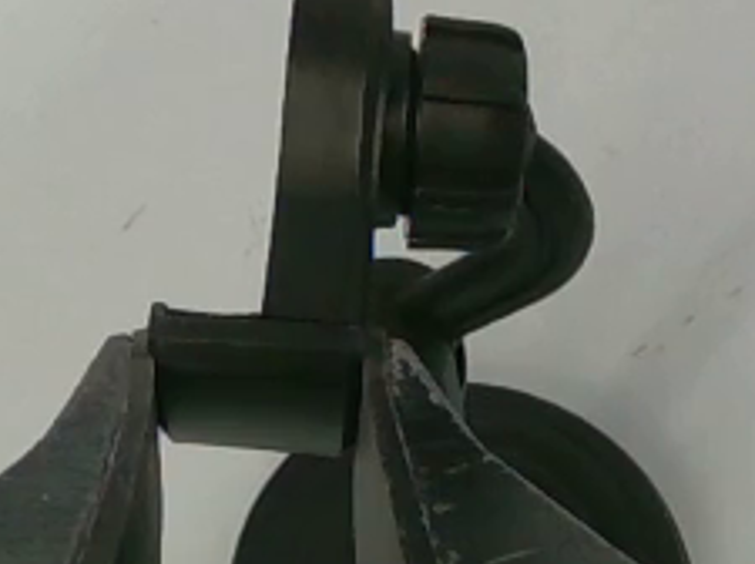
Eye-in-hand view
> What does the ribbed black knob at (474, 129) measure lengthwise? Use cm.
Approx. 2.7 cm.
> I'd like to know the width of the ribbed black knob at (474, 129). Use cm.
Approx. 1.5 cm.
